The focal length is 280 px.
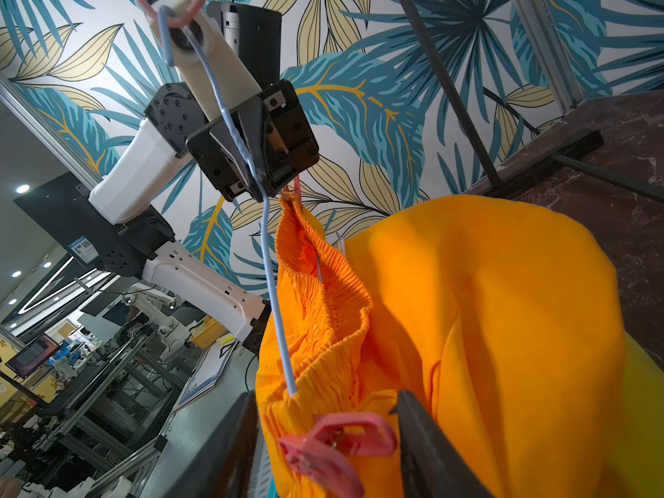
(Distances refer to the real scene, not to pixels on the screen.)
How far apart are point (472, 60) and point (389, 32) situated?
20.0 centimetres

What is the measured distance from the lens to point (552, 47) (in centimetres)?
61.6

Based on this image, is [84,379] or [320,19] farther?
[84,379]

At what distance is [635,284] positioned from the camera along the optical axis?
0.956 ft

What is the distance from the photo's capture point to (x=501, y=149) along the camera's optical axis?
71.2cm

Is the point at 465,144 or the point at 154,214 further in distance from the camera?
the point at 465,144

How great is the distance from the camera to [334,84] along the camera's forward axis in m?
0.65

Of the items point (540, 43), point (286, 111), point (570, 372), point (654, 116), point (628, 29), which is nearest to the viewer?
point (570, 372)

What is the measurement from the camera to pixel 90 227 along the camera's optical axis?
0.39 meters

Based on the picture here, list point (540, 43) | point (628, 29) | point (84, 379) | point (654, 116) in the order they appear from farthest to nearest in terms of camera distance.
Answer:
1. point (84, 379)
2. point (540, 43)
3. point (628, 29)
4. point (654, 116)

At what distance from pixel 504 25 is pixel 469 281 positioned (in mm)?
691

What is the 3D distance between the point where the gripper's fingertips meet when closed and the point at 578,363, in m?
0.13

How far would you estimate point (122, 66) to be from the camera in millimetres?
611

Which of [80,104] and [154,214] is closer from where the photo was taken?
[154,214]

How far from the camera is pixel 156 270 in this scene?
0.43m

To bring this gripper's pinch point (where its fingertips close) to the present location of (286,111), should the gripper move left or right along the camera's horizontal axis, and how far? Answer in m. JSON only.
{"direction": "left", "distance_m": 0.036}

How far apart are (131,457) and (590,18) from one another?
1382 millimetres

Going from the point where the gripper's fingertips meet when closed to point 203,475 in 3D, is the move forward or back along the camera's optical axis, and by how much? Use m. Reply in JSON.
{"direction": "back", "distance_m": 0.035}

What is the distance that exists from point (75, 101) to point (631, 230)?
104.1 cm

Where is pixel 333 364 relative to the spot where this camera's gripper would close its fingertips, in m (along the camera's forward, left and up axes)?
(0.048, -0.003, -0.005)

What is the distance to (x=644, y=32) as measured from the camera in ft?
1.55

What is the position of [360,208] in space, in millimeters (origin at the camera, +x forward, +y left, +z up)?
(751, -73, 102)

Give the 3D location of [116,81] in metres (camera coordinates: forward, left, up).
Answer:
(0.622, 0.497, 0.360)

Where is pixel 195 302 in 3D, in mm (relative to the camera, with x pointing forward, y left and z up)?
(458, 227, -83)

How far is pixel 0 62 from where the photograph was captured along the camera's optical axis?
600 mm

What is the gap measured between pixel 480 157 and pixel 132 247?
591 mm

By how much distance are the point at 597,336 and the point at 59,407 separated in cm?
251.4
